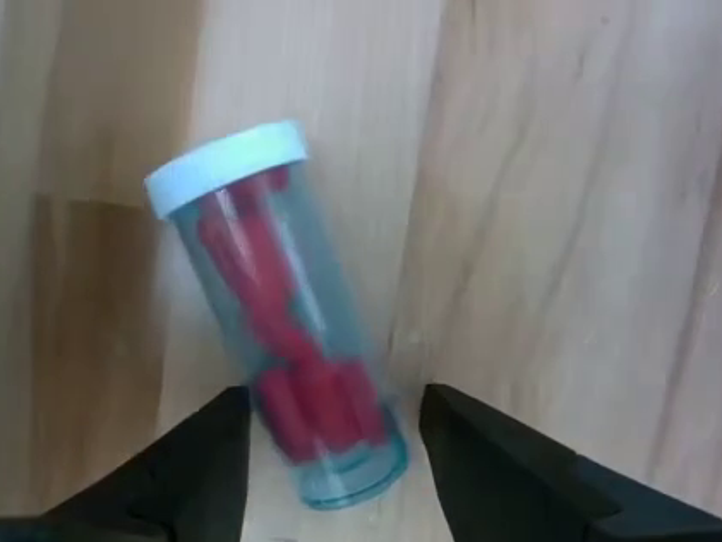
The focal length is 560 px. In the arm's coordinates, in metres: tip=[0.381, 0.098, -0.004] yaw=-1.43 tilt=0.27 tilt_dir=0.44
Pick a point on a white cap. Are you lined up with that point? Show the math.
White cap: pixel (259, 148)
Spot straight below the gripper: (337, 411)
Gap right in the picture ≈ -0.013 m
Gap up in the picture ≈ 0.047 m
Picture right, in the arm's axes = (cos(yaw), sin(yaw)) = (cos(-1.43), sin(-1.43)) = (0.140, -0.990)
Picture up, in the arm's axes = (-sin(yaw), cos(yaw)) = (0.990, 0.140)
Move = gap right * picture right + gap up * picture up = -0.013 * (0.140, -0.990) + 0.047 * (0.990, 0.140) = (0.045, 0.019) m
New position = tip + move = (0.381, 0.098) + (0.045, 0.019) = (0.426, 0.117) m
Length of the move = sqrt(0.045^2 + 0.019^2) = 0.049 m
Lined up (within 0.02 m)? 0.049 >= 0.02, so no
